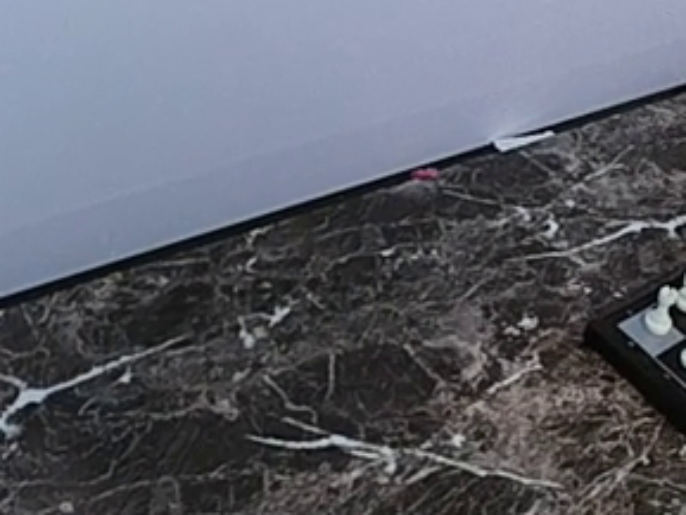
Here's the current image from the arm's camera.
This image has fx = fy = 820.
Question: Quick one: depth of the point at (300, 221)?
Answer: 59 centimeters

Question: Give an estimate of the distance between the point at (380, 53) and the point at (528, 475).
Answer: 33 centimeters

Question: Which of the point at (380, 53) and the point at (200, 34) is at the greater distance from the camera?
Answer: the point at (380, 53)

Question: What distance is the point at (528, 475) from the camera at?
Answer: 42 centimeters

Question: What's the camera depth reading for the point at (428, 364)?
Answer: 48 centimeters

Question: Say the depth of the point at (445, 404).
Answer: 46 centimeters

